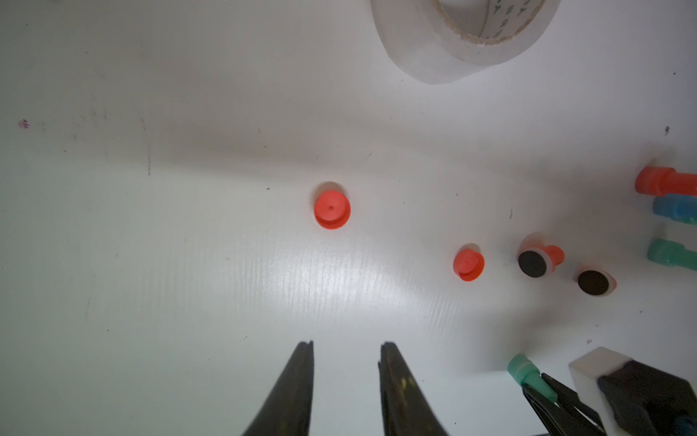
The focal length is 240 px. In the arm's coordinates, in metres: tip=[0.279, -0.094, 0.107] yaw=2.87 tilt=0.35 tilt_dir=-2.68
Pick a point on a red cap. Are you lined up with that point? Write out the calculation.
Red cap: pixel (332, 206)
Where the gripper would land: (314, 258)
Offset right in the image ≈ 0.014 m
Offset up in the image ≈ 0.038 m
Image right, in the arm's axes = (cos(yaw), sin(yaw)) = (cos(2.87), sin(2.87)) = (-0.963, 0.268)
Image up, in the arm's axes = (-sin(yaw), cos(yaw)) = (-0.268, -0.963)
Move = offset right · image right + offset up · image up = 0.014 · (-0.963, 0.268) + 0.038 · (-0.268, -0.963) = (-0.024, -0.033) m
New position = tip + move = (0.279, -0.094) + (-0.024, -0.033) = (0.255, -0.127) m
Distance to move = √((-0.024)² + (-0.033)²) = 0.041 m
Lined up (within 0.02 m)? 0.041 ≥ 0.02, so no
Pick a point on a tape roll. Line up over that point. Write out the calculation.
Tape roll: pixel (448, 38)
Where the gripper would land: (314, 258)
Offset right in the image ≈ 0.066 m
Offset up in the image ≈ 0.125 m
Image right, in the arm's axes = (cos(yaw), sin(yaw)) = (cos(2.87), sin(2.87)) = (-0.963, 0.268)
Image up, in the arm's axes = (-sin(yaw), cos(yaw)) = (-0.268, -0.963)
Move = offset right · image right + offset up · image up = 0.066 · (-0.963, 0.268) + 0.125 · (-0.268, -0.963) = (-0.097, -0.103) m
New position = tip + move = (0.279, -0.094) + (-0.097, -0.103) = (0.182, -0.197) m
Distance to move = √((-0.097)² + (-0.103)²) = 0.141 m
Lined up to begin with (within 0.02 m)? 0.141 ≥ 0.02, so no
